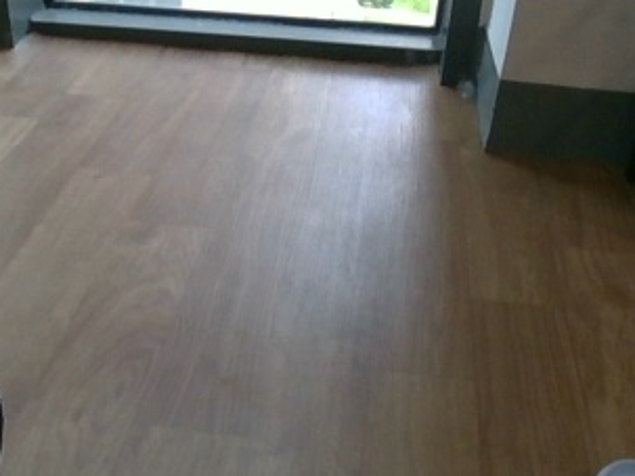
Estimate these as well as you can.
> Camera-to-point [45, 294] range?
35.7 inches.
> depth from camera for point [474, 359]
33.8 inches.
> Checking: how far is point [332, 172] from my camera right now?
45.6 inches.
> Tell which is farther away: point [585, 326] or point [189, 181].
Point [189, 181].
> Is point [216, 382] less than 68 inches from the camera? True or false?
True.
